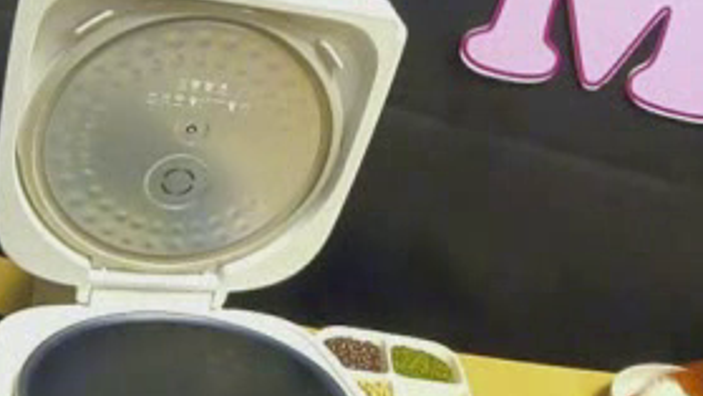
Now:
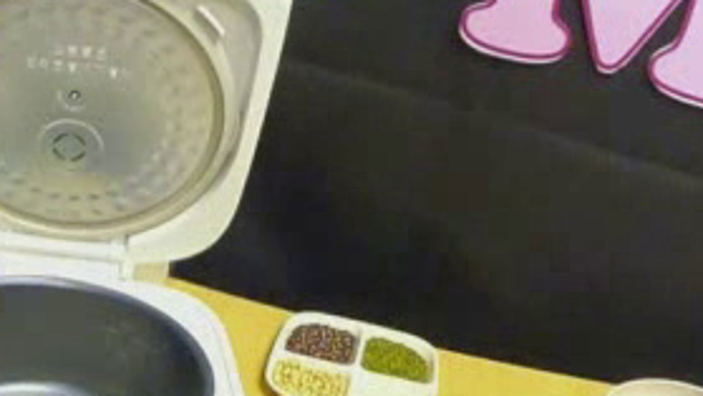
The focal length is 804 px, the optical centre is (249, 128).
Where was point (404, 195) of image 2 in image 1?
[408, 208]
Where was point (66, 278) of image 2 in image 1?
[177, 312]
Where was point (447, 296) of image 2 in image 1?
[441, 303]
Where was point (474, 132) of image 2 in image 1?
[469, 147]
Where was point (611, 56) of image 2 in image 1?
[594, 74]
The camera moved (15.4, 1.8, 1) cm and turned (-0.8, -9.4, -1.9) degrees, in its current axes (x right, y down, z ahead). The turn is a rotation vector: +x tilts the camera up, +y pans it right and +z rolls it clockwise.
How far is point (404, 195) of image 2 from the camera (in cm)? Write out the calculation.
Same point in image 1: (408, 208)
Lens distortion: too large to triangulate
Depth by eye ≈ 84.1 cm
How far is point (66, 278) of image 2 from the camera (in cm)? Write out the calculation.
Same point in image 1: (177, 312)
Lens distortion: too large to triangulate
Depth by eye ≈ 52.8 cm
